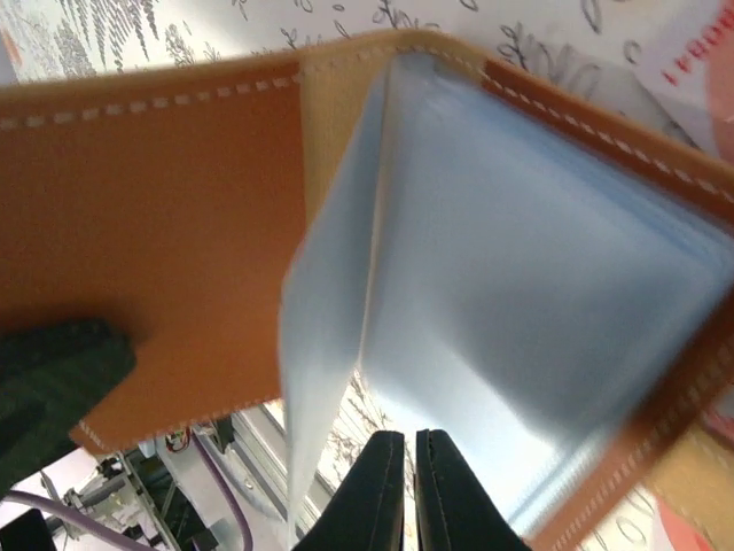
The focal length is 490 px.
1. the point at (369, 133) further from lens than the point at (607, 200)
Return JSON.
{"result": true}
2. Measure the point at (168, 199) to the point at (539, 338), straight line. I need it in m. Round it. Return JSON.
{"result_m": 0.07}
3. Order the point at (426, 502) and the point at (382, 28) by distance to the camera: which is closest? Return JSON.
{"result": "point at (426, 502)"}
